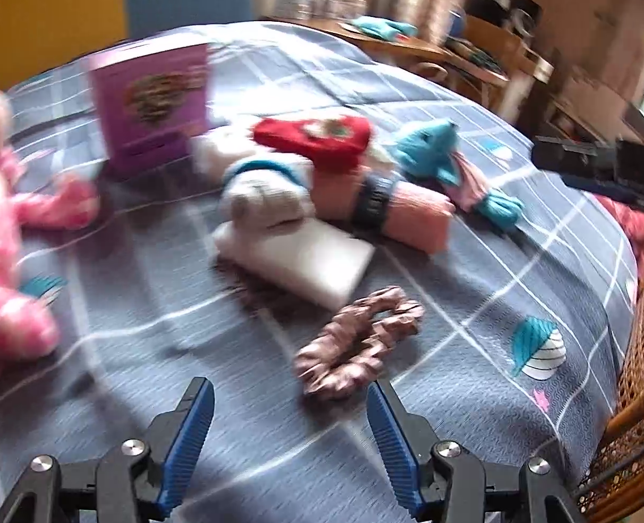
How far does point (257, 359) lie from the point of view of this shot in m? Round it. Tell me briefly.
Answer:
The z-distance from the camera to point (257, 359) is 0.17 m.
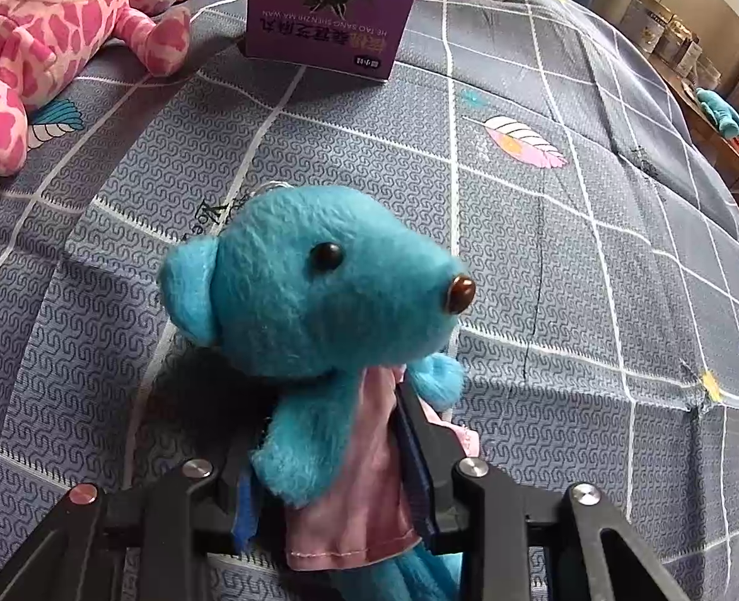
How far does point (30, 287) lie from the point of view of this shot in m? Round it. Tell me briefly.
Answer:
The z-distance from the camera to point (30, 287) is 0.11 m.
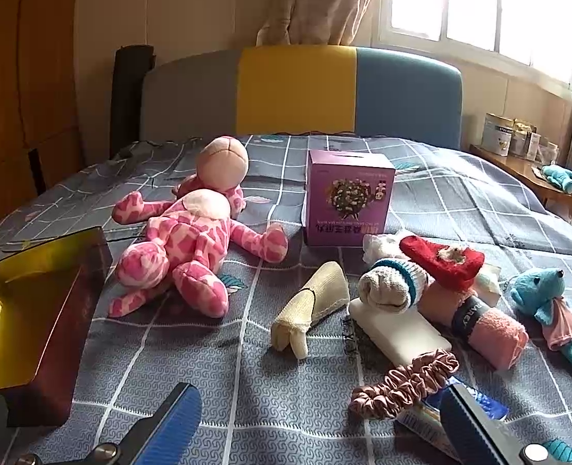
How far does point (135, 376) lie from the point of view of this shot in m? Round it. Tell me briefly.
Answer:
The z-distance from the camera to point (135, 376) is 0.23 m.
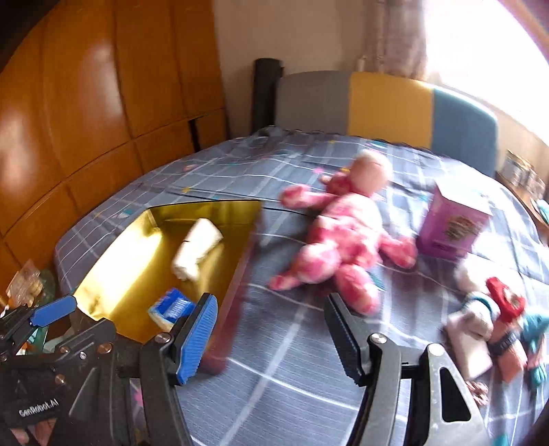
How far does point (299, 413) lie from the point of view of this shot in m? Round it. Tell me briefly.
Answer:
The z-distance from the camera to point (299, 413) is 0.15 m.
